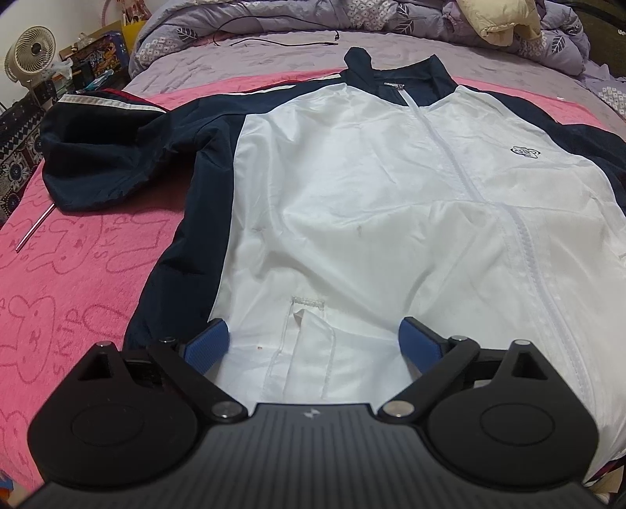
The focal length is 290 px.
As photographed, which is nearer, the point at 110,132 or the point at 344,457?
the point at 344,457

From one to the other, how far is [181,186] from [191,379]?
0.686 feet

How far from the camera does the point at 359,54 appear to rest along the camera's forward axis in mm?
352

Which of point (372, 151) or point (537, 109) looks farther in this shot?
point (537, 109)

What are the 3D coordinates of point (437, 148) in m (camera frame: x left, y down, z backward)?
(-0.119, -0.104, -0.254)

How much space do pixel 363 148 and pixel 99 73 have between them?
192.4 centimetres

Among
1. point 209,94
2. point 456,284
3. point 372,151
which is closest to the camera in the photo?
point 456,284

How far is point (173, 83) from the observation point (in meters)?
0.500

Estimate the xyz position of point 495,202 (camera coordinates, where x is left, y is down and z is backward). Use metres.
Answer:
(-0.138, -0.041, -0.192)

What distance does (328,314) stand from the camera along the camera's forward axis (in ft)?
0.463

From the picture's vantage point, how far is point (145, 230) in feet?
0.685

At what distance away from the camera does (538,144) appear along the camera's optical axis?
0.270m

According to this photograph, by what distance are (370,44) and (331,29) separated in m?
0.234

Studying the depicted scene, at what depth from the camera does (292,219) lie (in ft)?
0.596

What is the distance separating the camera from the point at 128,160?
0.857 ft

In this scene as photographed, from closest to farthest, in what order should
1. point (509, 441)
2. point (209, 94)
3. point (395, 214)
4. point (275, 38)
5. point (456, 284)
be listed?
point (509, 441), point (456, 284), point (395, 214), point (209, 94), point (275, 38)

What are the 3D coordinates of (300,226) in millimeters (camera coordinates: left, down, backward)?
(9, -17, -178)

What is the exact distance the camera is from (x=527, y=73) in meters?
0.567

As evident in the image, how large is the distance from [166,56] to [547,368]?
1.125m

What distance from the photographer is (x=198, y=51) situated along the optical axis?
2.244 feet

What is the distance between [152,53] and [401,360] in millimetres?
1106

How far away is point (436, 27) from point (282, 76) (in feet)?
2.190

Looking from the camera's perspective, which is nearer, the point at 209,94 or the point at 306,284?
the point at 306,284
